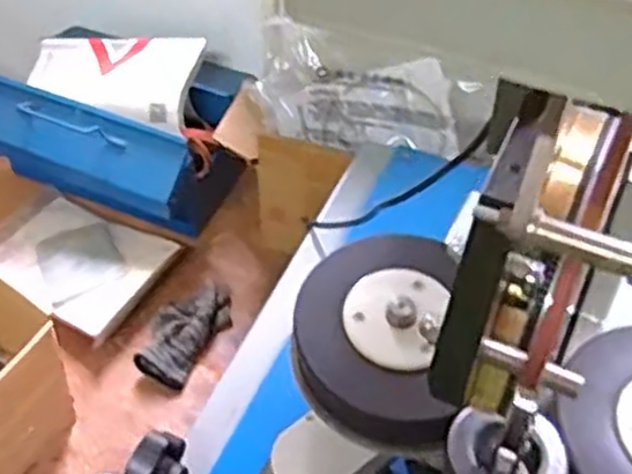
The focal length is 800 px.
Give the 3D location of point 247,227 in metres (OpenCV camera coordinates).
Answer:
(-0.102, -0.015, 1.191)

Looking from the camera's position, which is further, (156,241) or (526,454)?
(156,241)

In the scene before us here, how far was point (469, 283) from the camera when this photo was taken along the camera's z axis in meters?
0.409

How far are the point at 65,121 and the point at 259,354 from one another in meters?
0.473

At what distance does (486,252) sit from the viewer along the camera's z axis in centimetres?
40.3

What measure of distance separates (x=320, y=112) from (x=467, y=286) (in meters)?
0.623

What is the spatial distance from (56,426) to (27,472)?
5.7cm

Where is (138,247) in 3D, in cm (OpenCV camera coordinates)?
(-24.1, 1.6, 107.5)

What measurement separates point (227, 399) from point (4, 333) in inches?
15.14

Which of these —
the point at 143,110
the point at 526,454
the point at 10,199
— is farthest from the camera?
the point at 10,199

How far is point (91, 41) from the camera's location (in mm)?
1148

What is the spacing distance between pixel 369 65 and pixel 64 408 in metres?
0.548

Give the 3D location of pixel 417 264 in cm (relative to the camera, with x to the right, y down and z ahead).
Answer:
(6.5, 1.7, 54.8)

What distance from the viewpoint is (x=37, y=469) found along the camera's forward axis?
906 millimetres

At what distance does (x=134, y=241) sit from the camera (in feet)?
3.574

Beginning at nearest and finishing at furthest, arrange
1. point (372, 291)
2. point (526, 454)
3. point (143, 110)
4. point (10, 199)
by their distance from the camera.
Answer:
point (526, 454) → point (372, 291) → point (143, 110) → point (10, 199)

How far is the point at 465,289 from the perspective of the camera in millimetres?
411

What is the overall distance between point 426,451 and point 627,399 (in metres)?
0.116

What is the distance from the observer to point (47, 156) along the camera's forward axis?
1.054 meters

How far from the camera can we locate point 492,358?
43.5 cm

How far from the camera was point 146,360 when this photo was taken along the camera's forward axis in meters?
0.985

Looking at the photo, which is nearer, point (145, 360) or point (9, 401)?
point (9, 401)

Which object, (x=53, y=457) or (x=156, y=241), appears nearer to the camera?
(x=53, y=457)
